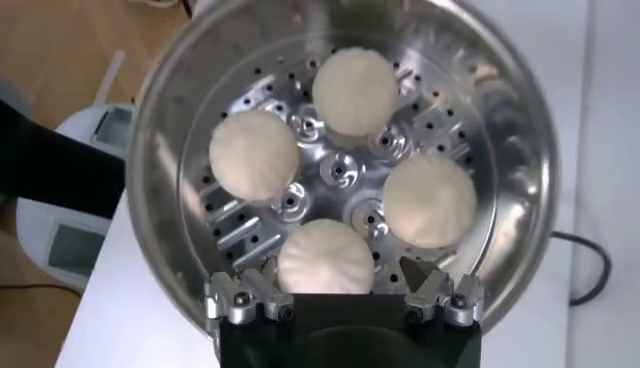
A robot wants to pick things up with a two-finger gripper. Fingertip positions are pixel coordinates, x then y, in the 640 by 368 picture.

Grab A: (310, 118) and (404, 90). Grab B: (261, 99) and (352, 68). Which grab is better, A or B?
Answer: A

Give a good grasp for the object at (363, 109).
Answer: [[305, 92], [405, 103]]

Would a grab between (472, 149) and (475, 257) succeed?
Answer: No

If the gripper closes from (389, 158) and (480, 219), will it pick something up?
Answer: No

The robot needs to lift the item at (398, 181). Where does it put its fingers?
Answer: [[411, 256], [446, 155]]

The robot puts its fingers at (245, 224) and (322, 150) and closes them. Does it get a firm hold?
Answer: No

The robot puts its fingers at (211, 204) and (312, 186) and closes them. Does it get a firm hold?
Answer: No

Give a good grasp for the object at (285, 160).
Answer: [[213, 191], [299, 127]]

